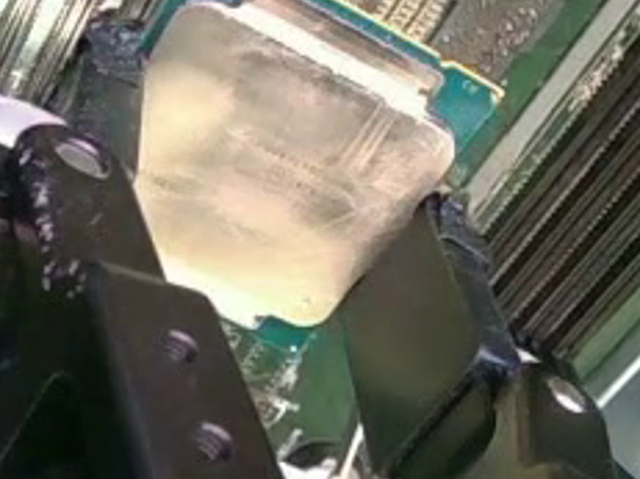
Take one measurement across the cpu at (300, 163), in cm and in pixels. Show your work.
Physical size ≈ 4.2 cm
Edges: (142, 68), (401, 224)
Size in pixels = √((401 - 142)² + (224 - 68)²) = 302 px
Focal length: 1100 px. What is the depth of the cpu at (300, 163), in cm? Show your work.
Distance = focal length × physical size / size in pixels = 1100 × 4.2 / 302 = 15.3 cm
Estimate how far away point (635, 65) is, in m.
0.22
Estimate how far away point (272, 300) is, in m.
0.16
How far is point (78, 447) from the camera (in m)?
0.09
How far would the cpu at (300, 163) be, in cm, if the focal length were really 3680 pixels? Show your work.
Distance = focal length × physical size / size in pixels = 3680 × 4.2 / 302 = 51.2 cm
